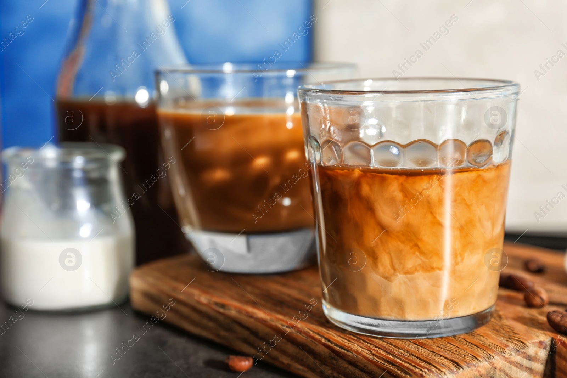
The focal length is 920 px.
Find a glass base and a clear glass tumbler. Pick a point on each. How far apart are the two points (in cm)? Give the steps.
Glass base: at (408, 326), depth ≈ 34.5 cm
Clear glass tumbler: at (409, 200), depth ≈ 33.6 cm
Offset across the image ≈ 4.7 cm
Depth offset = 34.5 - 33.6 = 0.9 cm
Straight-line distance = sqrt(offset across the image^2 + depth offset^2) = sqrt(4.7^2 + 0.9^2) = 4.8 cm
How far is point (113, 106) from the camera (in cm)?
48.3
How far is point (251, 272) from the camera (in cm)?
43.6
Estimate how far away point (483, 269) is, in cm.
35.0
